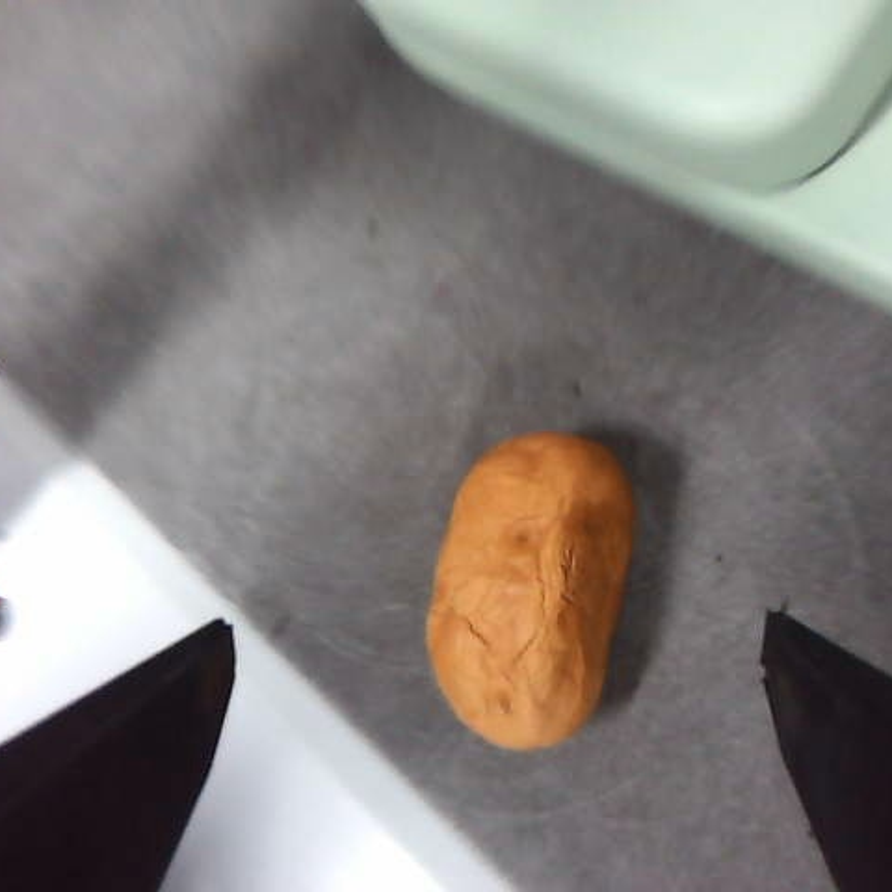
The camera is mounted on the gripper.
camera to the potato distance pls
Use cm. 23.2 cm.
How far must the arm move sideways so the gripper is aligned with the potato in cm? 0.9 cm right.
